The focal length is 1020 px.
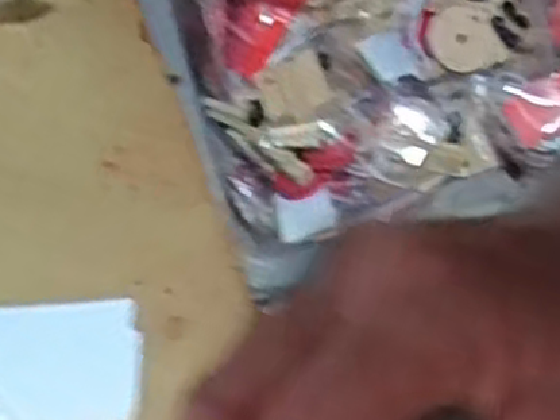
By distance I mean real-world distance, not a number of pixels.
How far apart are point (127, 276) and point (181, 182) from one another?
0.038 metres

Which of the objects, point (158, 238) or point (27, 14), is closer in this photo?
point (158, 238)

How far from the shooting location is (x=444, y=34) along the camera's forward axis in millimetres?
506

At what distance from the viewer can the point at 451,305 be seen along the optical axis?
0.190 metres

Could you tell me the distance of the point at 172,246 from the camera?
35.3 cm

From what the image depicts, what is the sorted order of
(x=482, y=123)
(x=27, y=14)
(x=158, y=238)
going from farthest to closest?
1. (x=482, y=123)
2. (x=27, y=14)
3. (x=158, y=238)

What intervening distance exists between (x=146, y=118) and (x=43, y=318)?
3.12 inches

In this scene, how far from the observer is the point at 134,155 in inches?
14.64

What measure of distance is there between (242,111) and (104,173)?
14.4cm

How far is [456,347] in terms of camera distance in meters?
0.190

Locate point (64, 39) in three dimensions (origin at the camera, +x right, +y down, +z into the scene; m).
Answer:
(-0.081, -0.064, 0.395)

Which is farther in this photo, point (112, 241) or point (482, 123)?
point (482, 123)

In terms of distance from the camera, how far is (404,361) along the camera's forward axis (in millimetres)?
188

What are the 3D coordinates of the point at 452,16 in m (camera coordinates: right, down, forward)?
(0.087, -0.098, 0.507)

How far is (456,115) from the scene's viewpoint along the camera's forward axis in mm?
510

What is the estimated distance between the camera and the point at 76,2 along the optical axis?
0.403 meters

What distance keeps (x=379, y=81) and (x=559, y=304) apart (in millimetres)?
323

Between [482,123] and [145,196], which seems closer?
[145,196]

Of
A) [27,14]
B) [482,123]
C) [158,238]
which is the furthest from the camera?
[482,123]

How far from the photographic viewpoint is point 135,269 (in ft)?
1.153

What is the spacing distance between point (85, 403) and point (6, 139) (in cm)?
10.4

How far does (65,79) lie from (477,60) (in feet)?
0.723

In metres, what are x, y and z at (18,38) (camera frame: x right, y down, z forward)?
(-0.097, -0.065, 0.395)
